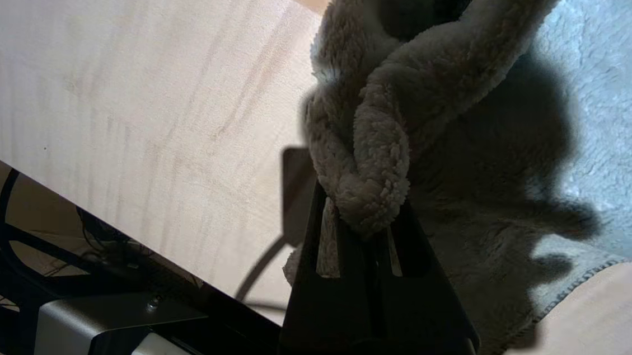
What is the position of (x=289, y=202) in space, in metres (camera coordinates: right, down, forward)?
(-0.014, 0.013, 0.195)

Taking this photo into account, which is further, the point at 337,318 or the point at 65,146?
the point at 65,146

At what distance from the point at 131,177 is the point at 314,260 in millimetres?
170

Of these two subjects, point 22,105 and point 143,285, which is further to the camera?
point 143,285

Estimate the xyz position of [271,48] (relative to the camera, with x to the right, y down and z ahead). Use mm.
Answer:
(-21, -59, 168)

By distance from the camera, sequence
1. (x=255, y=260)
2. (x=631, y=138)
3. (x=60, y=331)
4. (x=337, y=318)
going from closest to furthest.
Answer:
(x=337, y=318) < (x=631, y=138) < (x=255, y=260) < (x=60, y=331)

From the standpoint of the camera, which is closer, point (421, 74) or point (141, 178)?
point (421, 74)

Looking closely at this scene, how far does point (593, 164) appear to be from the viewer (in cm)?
13.7

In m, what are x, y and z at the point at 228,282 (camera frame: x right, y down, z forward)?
(-0.054, 0.065, 0.225)

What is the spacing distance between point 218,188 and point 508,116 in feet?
0.486

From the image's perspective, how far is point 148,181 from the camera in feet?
0.706

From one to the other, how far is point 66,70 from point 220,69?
9.3 cm

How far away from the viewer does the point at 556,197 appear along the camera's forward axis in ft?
0.475

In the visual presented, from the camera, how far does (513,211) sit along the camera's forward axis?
151 mm

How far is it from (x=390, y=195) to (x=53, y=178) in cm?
23.4

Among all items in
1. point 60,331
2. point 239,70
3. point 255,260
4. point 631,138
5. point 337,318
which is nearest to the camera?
point 337,318

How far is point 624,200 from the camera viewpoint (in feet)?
0.449

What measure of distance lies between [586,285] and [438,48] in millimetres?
147

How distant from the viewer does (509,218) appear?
15.3cm

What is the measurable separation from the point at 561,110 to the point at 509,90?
21 mm

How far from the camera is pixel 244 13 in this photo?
0.543 feet

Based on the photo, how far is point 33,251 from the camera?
335mm

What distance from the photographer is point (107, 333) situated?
1.017ft
